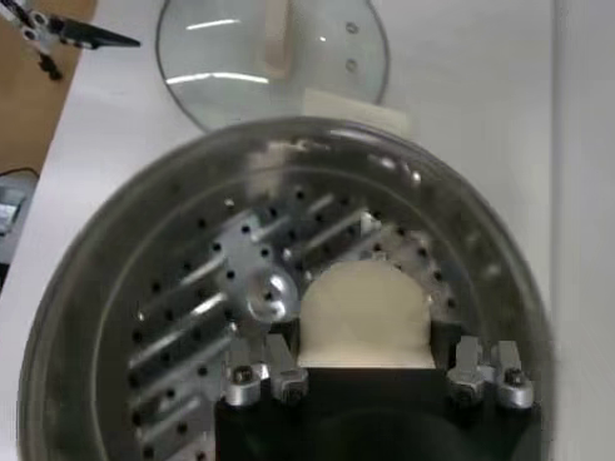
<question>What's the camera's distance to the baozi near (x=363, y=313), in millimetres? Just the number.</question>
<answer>211</answer>
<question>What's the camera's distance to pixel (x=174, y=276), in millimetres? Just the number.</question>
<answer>309</answer>
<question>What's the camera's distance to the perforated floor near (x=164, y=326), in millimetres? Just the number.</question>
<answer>301</answer>
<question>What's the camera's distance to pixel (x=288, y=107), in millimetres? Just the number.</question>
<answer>504</answer>
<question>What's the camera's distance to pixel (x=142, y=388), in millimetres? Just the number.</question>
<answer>290</answer>
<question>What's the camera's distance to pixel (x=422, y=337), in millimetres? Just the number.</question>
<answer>207</answer>
